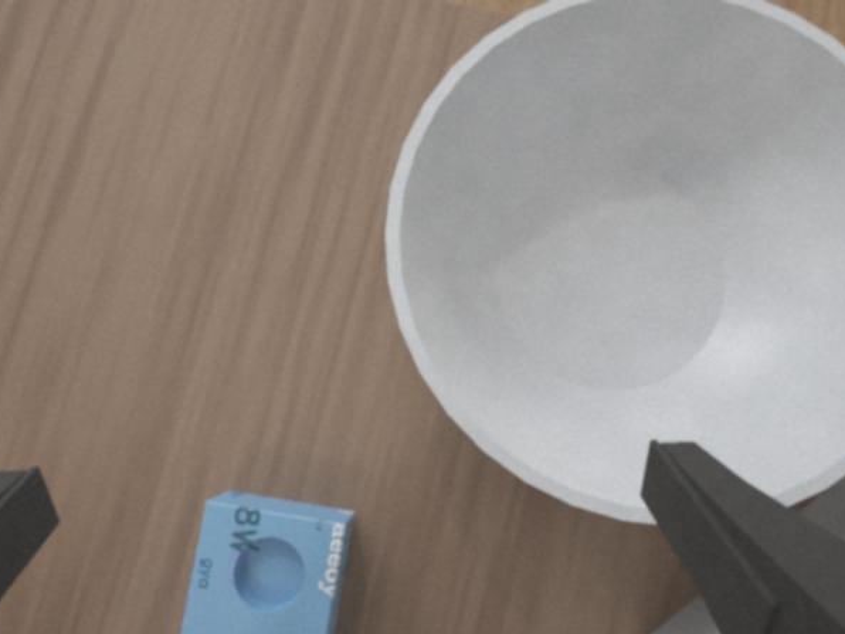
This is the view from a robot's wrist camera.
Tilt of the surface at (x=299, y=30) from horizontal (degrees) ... 0
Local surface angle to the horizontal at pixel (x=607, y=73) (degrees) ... 55
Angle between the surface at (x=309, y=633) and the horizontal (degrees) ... 0
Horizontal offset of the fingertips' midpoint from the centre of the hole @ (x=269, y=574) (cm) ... 3.9
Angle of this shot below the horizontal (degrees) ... 81
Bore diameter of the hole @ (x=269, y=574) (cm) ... 1.8
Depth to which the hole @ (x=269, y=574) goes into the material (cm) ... 0.5
